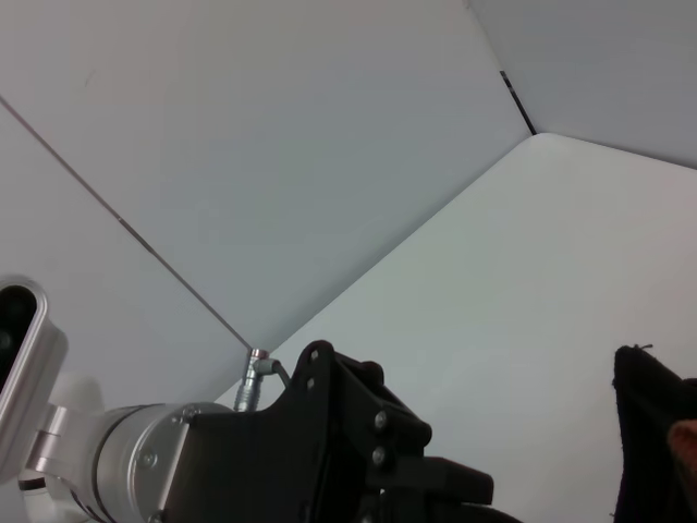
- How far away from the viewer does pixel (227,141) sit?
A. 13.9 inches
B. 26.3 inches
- B.
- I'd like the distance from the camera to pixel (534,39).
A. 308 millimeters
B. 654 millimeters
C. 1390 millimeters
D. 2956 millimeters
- B.
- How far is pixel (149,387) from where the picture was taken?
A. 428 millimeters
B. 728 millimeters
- B.
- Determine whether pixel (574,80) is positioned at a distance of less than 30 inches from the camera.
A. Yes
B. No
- A.
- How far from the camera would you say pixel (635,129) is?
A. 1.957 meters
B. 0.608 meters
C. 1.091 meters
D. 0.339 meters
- B.
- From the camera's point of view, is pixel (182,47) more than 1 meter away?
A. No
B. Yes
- A.
